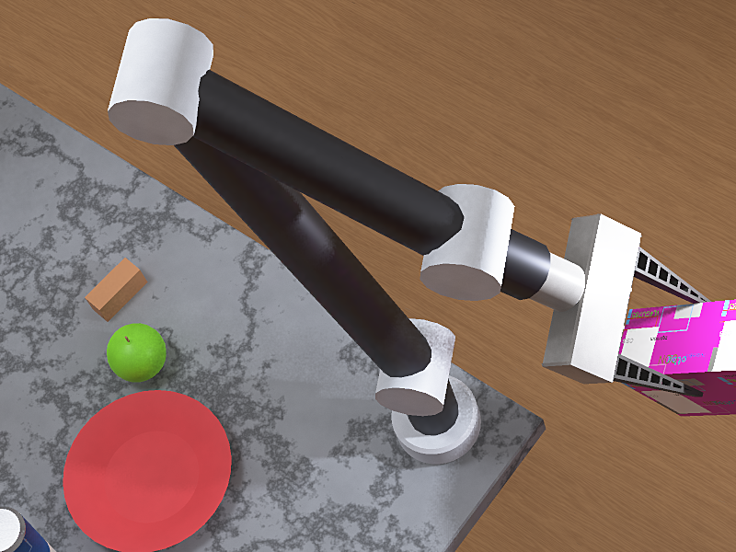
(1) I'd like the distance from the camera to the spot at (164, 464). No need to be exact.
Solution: 2.2m
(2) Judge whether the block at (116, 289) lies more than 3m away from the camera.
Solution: no
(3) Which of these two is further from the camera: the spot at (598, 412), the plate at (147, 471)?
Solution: the spot at (598, 412)
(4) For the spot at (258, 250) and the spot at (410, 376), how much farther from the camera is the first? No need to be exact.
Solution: 0.3m
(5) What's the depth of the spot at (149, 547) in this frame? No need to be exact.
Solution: 2.1m
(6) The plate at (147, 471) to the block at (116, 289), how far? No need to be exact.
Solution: 0.2m
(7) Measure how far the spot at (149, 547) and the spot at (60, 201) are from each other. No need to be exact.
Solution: 0.4m
